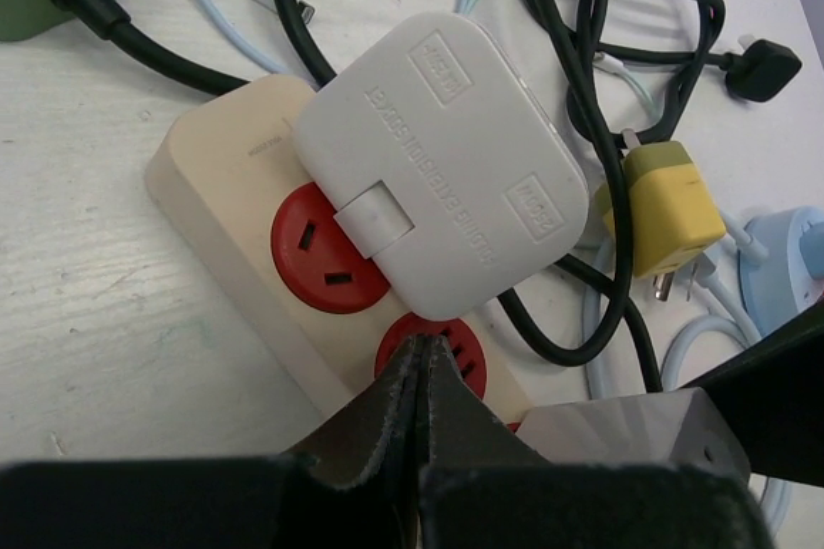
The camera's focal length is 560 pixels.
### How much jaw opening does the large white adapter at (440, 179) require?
0.056 metres

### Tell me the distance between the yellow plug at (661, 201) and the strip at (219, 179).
0.158 metres

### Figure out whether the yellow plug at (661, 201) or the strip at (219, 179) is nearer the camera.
The strip

